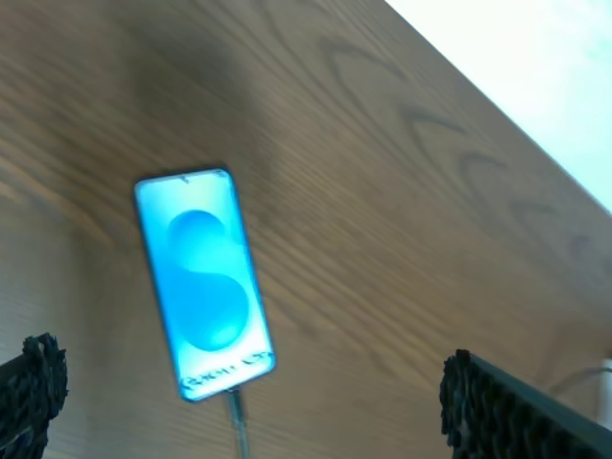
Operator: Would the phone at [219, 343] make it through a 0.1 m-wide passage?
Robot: yes
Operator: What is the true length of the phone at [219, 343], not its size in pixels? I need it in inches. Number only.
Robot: 6.2
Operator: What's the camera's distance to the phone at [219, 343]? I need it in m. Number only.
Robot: 0.295
